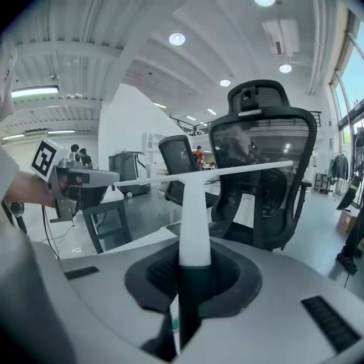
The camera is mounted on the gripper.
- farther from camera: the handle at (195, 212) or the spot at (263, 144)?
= spot at (263, 144)
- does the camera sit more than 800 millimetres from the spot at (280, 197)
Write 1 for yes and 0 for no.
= 0
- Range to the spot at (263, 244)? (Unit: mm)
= 379
